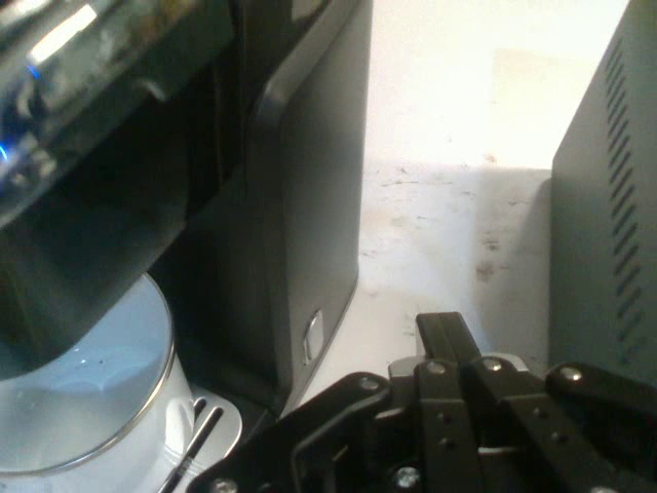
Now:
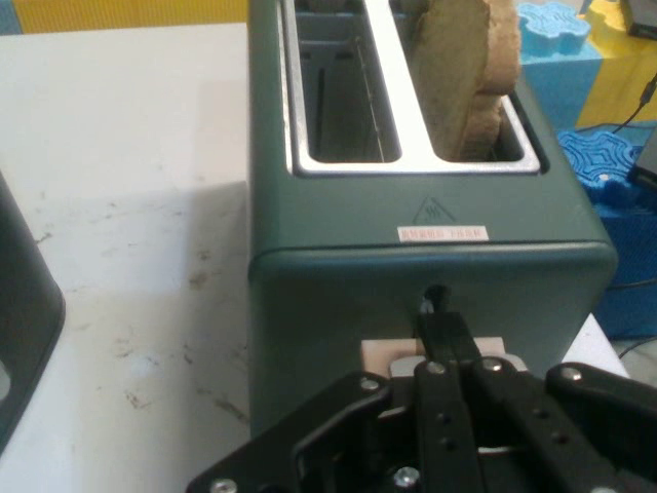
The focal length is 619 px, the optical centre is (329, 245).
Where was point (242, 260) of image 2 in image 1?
[533, 259]
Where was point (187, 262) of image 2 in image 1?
[474, 248]
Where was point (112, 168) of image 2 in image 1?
[403, 132]
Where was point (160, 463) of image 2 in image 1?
hidden
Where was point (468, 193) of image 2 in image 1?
out of view
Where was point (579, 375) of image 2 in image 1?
on the gripper
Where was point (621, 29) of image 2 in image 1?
out of view
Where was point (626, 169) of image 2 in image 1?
out of view
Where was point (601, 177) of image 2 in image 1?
out of view
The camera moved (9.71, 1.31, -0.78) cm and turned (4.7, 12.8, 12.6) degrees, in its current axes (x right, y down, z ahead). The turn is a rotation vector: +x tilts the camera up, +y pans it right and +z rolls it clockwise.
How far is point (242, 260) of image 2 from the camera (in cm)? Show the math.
Match in image 1: (533, 259)
Lens distortion: small
Without the rotation = (533, 259) rotated by (-4.7, -12.8, -12.6) degrees = (393, 280)
Disparity in x = 393 - 242 = 151 px
Pixels from centre = 393 - 329 = 64 px
Depth = (focal length * move right - pixels from centre * move ahead) / disparity = (619 * 9.71 - 64 * (-0.78)) / 151 = (6010.49 - (-49.92)) / 151 = 6060.41 / 151 = 40.1 cm
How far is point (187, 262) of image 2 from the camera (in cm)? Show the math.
Match in image 1: (474, 248)
Lens distortion: small
Without the rotation = (474, 248) rotated by (-4.7, -12.8, -12.6) degrees = (337, 282)
Disparity in x = 337 - 187 = 150 px
Pixels from centre = 337 - 329 = 8 px
Depth = (focal length * move right - pixels from centre * move ahead) / disparity = (619 * 9.71 - 8 * (-0.78)) / 150 = (6010.49 - (-6.24)) / 150 = 6016.73 / 150 = 40.1 cm
